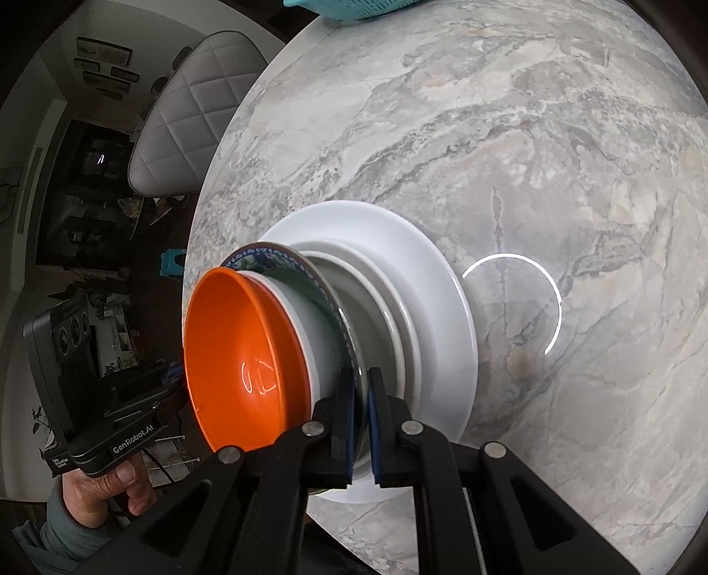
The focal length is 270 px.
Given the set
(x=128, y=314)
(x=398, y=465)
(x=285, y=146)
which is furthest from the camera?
(x=128, y=314)

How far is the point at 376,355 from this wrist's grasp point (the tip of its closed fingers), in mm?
23

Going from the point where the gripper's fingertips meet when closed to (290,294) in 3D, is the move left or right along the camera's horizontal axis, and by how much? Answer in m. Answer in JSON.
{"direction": "left", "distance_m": 0.030}

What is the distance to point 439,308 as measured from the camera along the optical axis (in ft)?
0.46

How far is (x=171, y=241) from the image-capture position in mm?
2297

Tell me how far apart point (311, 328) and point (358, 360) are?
2.3 centimetres

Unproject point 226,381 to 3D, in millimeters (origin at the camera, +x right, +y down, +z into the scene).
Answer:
(-88, 52, 165)

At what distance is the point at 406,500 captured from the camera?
0.16 m

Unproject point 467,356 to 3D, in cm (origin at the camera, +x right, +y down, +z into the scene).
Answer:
(5.7, 2.6, 12.7)

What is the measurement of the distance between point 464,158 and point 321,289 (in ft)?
0.44

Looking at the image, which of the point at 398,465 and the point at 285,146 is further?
the point at 285,146

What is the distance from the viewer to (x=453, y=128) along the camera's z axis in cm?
15.7

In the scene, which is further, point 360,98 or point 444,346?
point 360,98

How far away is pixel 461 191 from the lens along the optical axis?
155 mm

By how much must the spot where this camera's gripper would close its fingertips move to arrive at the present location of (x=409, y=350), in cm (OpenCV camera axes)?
(2.7, -1.3, 0.8)

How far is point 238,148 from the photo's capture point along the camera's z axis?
312 mm

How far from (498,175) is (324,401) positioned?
0.16 metres

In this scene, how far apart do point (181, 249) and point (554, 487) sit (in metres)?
2.68

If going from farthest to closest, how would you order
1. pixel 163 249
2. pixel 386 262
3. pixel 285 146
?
pixel 163 249, pixel 285 146, pixel 386 262

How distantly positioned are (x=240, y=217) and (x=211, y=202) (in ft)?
0.34

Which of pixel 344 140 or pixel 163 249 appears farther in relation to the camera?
pixel 163 249

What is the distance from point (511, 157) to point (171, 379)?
28.2cm

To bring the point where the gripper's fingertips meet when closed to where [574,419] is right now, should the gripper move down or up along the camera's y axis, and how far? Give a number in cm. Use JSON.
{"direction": "down", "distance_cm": 3.0}

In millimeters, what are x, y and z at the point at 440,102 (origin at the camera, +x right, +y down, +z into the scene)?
(67, -160, 163)

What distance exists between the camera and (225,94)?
0.46 metres

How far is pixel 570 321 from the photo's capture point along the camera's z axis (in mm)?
117

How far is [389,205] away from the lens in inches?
7.19
